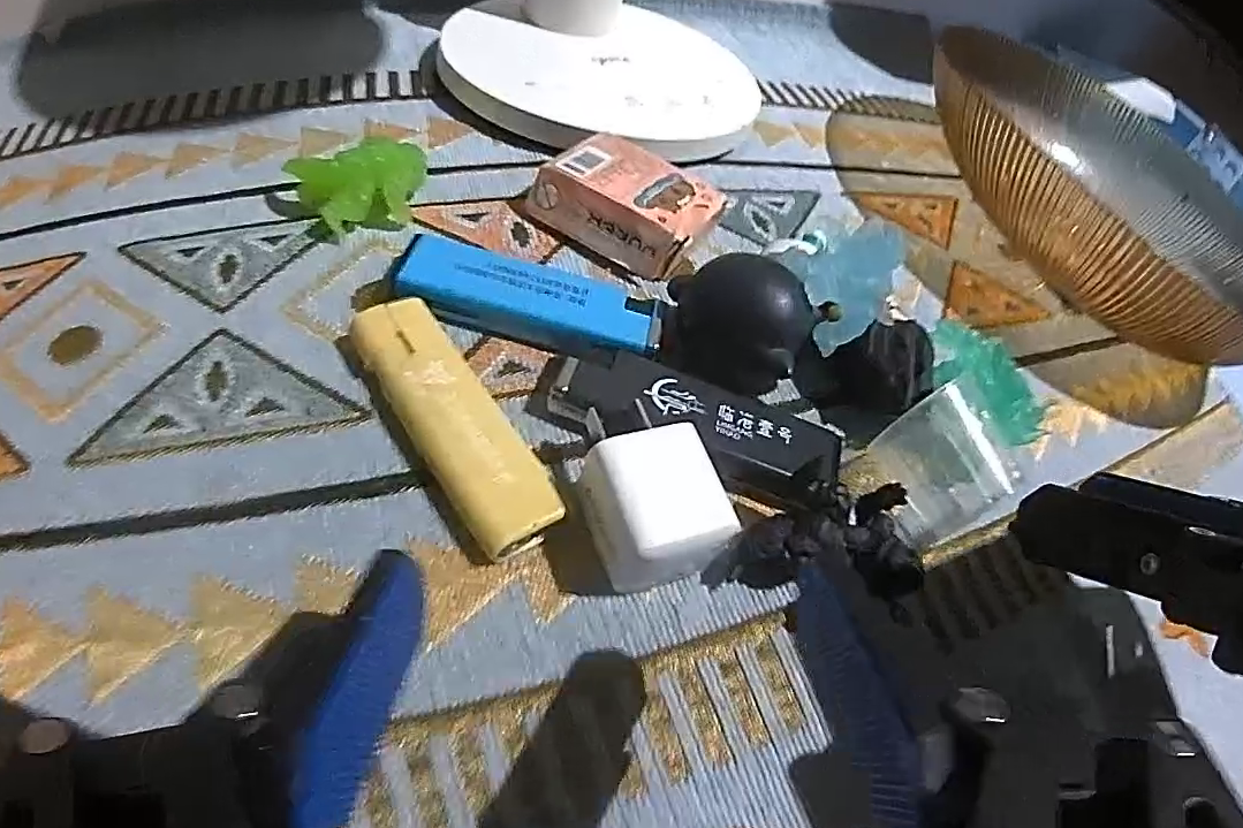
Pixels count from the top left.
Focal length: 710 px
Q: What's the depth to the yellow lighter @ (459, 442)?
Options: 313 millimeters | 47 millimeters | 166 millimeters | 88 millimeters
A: 166 millimeters
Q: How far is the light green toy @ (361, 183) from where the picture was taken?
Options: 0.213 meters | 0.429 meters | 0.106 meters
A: 0.213 meters
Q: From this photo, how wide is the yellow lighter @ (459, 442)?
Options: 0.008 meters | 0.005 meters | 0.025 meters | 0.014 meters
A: 0.025 meters
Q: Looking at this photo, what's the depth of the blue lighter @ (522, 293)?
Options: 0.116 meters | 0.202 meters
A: 0.202 meters
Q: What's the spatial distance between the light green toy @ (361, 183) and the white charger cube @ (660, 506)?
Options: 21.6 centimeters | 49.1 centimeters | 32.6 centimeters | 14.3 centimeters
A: 14.3 centimeters
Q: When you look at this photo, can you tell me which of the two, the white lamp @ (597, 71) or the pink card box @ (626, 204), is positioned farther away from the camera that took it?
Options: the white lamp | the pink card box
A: the white lamp
